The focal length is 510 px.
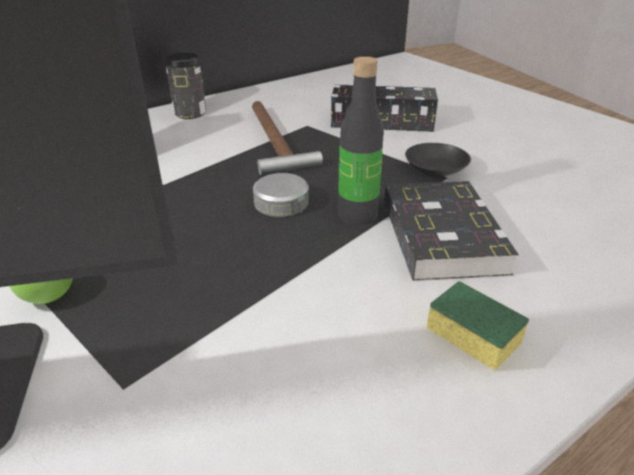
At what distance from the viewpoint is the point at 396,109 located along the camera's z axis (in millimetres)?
1019

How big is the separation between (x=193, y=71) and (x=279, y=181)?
405 mm

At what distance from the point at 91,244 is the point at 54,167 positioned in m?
0.08

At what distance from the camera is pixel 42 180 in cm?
40.0

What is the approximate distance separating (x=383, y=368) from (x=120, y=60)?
37.8 centimetres

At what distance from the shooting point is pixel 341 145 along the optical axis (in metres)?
0.71

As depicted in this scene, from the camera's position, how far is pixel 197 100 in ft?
3.54

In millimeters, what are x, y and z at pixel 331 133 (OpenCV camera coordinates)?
(31, -211, 1034)

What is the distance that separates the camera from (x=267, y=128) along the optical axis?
997 millimetres

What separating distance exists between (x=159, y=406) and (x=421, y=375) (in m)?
0.26

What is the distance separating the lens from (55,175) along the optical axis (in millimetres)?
400

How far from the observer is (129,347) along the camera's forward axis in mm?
557

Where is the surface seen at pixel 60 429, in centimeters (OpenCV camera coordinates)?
(-24.0, 17.9, 47.6)

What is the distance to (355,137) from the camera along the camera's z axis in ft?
2.23

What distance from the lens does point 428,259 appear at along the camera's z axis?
0.63 meters

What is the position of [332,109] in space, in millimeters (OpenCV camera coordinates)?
(32, -259, 1034)

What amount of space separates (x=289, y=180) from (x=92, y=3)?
473mm

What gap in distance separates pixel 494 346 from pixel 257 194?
405 mm
